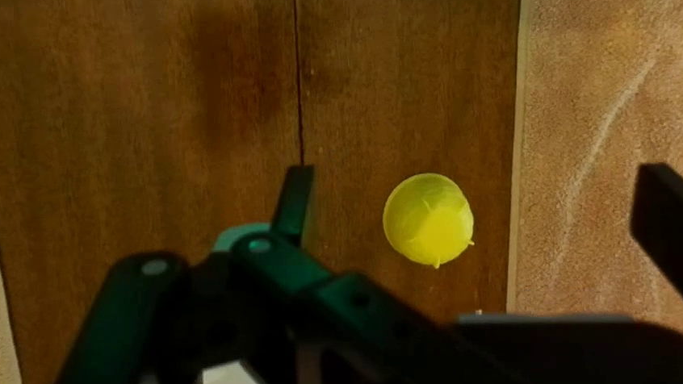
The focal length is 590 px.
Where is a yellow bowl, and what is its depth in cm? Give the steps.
Pixel: (429, 219)
Edge pixels: (405, 180), (450, 261)
Apparent span = sqrt((450 - 405)^2 + (261 - 180)^2) = 93 px
Actual span ≈ 5.9 cm
Depth = focal length * actual span / apparent span = 590 * 5.9 / 93 = 37.4 cm
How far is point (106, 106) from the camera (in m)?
0.356
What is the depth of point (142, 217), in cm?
36.8
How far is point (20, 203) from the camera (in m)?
0.354
